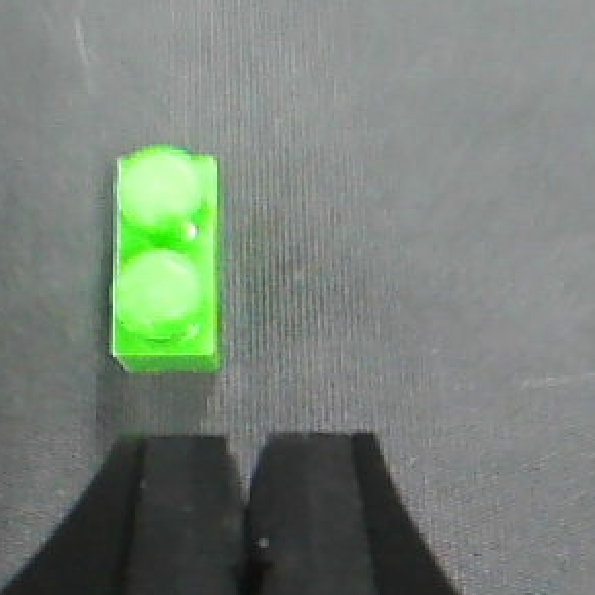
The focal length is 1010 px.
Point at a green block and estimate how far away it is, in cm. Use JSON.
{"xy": [167, 187], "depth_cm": 29.4}
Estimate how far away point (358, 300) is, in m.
0.329
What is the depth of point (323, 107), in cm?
34.8
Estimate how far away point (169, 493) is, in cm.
9.9
